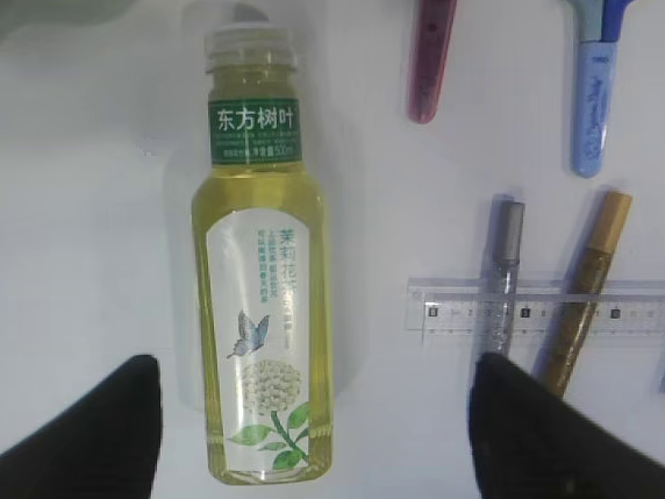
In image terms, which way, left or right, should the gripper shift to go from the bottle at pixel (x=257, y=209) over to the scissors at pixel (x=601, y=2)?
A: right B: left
A
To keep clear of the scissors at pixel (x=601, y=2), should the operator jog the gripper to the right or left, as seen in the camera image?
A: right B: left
B
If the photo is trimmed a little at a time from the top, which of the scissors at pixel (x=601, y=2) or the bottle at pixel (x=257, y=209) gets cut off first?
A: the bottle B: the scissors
B
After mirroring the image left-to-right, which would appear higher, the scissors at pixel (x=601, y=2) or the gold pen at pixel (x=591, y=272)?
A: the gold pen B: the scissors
B
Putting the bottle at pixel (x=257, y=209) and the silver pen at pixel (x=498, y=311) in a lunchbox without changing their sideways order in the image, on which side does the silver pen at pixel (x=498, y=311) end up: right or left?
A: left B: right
B
